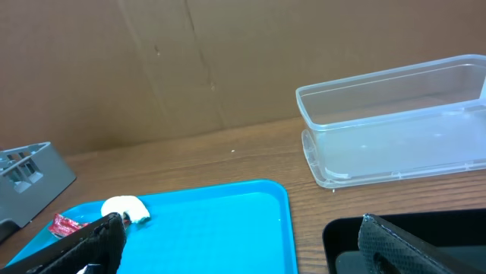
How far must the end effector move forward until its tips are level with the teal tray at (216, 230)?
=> Approx. 0.184 m.
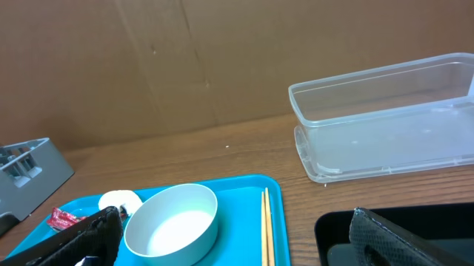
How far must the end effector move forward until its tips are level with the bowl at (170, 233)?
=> Approx. 0.175 m.
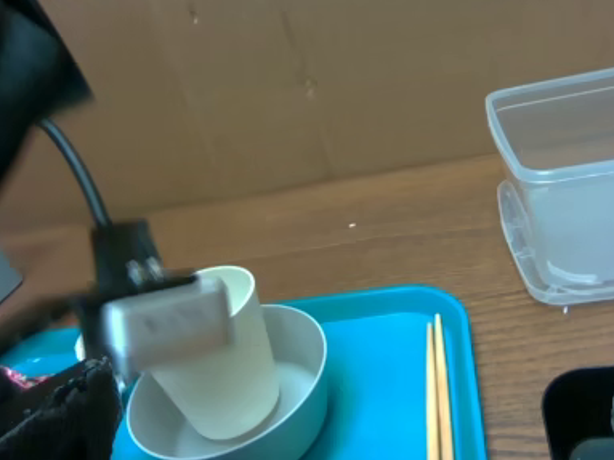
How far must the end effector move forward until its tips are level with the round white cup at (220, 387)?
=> Approx. 0.146 m.
